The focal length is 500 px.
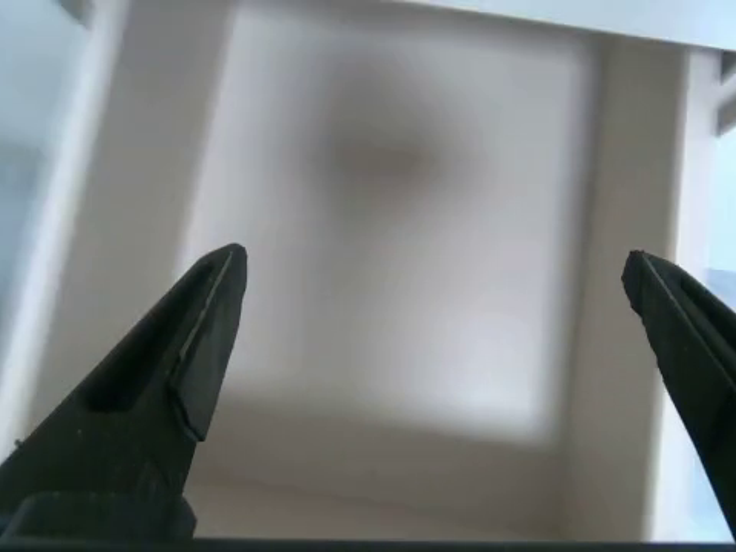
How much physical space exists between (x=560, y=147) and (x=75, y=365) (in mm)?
374

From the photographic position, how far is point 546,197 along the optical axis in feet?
1.298

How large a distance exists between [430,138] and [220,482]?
31.6 cm

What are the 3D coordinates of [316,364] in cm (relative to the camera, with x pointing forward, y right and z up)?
(40.5, -4.0, -7.0)

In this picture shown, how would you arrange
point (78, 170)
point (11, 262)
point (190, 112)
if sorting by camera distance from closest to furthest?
point (78, 170) → point (190, 112) → point (11, 262)

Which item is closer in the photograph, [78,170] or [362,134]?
[78,170]

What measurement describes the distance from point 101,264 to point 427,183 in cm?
23.9

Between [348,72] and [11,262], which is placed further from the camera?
[11,262]

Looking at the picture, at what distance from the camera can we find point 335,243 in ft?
1.344

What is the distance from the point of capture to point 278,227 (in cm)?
41.4

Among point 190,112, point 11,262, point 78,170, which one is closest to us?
point 78,170

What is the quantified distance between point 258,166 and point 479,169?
18.0 centimetres

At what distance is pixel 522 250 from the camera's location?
1.300 ft

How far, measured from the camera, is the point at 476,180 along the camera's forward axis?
0.403 m

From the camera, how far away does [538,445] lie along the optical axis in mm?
386

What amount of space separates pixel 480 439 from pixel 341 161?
249 millimetres

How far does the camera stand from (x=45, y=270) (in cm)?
27.9

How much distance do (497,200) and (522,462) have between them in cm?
20.9

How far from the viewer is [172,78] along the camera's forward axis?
366mm

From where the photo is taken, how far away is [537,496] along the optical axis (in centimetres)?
38.2

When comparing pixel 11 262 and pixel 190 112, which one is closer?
pixel 190 112

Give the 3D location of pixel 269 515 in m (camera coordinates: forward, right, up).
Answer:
(0.345, -0.066, -0.162)

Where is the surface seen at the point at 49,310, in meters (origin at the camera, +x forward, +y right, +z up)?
(0.281, -0.170, -0.018)
